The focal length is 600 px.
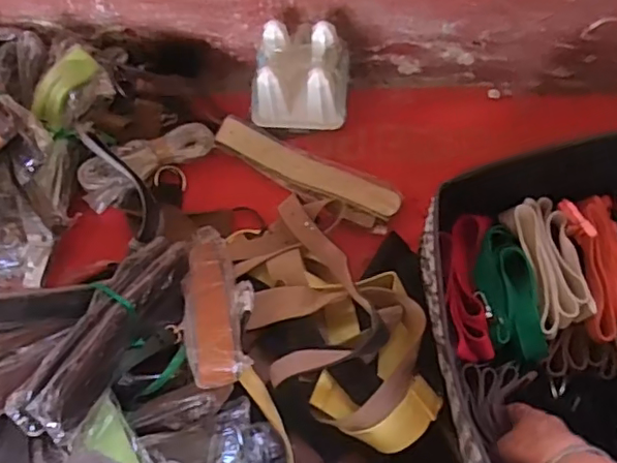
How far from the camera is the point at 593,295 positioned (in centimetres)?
63.4

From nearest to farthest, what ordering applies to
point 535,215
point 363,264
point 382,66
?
1. point 535,215
2. point 363,264
3. point 382,66

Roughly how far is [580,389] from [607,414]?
3.4 cm

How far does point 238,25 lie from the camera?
81.3 cm

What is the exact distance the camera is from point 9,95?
728mm

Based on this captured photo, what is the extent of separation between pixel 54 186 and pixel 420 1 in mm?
510

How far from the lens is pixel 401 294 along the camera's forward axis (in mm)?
677

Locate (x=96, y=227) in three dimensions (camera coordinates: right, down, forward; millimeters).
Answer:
(-271, -5, 771)

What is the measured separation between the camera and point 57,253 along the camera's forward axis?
0.737 meters

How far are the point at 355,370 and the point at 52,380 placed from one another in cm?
28.3

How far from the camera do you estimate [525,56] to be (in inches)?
32.06

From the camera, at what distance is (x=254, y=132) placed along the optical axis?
2.615 ft

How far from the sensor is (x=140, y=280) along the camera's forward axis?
2.045 ft

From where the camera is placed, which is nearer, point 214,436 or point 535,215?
point 214,436

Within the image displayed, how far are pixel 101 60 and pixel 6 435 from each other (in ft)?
1.564

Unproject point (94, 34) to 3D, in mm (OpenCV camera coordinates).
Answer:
(-301, -277, 849)

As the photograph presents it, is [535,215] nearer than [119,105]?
Yes

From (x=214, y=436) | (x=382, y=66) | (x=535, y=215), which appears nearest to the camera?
(x=214, y=436)

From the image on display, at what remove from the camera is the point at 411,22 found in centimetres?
78.4

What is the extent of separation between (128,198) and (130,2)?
0.858ft

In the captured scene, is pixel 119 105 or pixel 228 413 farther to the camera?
pixel 119 105

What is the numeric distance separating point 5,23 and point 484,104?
0.683 m

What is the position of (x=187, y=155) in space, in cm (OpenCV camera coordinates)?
(-15.9, -10.0, 79.4)
